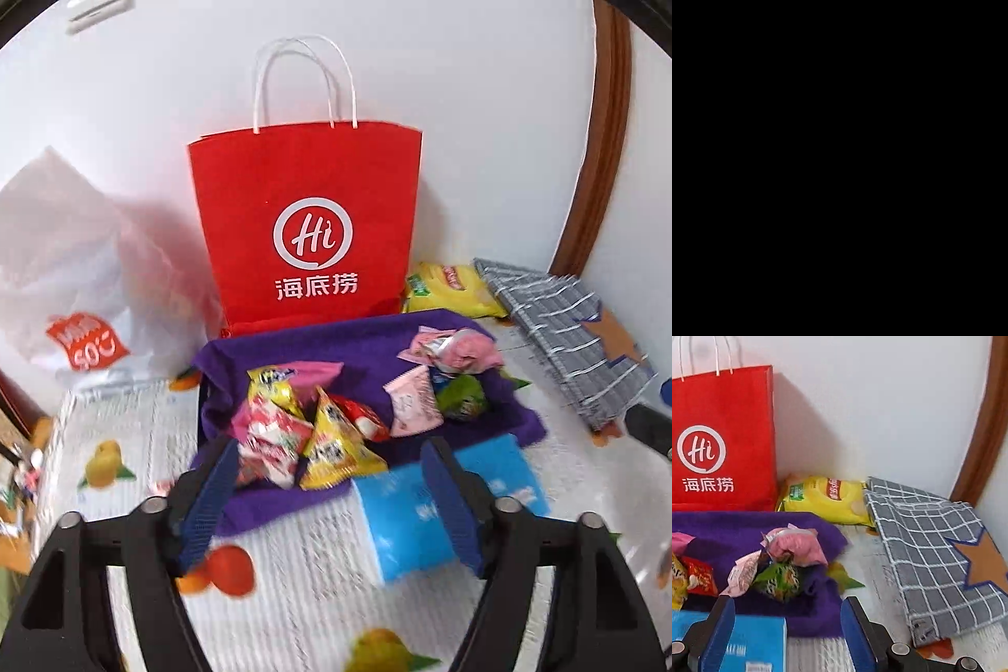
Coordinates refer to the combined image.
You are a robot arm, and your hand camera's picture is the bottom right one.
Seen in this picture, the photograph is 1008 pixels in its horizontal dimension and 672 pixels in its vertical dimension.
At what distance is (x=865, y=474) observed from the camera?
1.776ft

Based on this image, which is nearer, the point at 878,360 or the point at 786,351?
the point at 786,351

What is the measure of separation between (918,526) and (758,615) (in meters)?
0.338

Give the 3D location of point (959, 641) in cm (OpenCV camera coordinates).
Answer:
(19.1, 18.9, 29.1)

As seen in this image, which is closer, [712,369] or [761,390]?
[761,390]

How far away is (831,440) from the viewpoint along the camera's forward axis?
48.2 centimetres

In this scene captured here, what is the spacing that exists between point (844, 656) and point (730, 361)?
1.591ft

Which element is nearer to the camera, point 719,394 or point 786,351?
point 719,394

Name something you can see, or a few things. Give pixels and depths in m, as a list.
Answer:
- purple cloth (735, 527): 0.402 m
- red paper bag (707, 443): 0.326 m
- flat blue pack (752, 650): 0.194 m
- yellow chips bag (826, 499): 0.457 m
- brown star (988, 561): 0.406 m

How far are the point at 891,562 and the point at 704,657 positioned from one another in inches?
12.64

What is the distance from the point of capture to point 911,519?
477 millimetres

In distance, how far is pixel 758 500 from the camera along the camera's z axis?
1.305 ft

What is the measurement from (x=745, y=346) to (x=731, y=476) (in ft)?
0.770

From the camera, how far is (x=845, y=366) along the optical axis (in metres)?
0.395

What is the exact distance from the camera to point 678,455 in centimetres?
32.6

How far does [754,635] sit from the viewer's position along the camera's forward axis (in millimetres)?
207

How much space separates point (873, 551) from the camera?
41.8 centimetres

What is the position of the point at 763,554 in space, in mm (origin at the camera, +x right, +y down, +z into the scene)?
(-112, 74, 341)
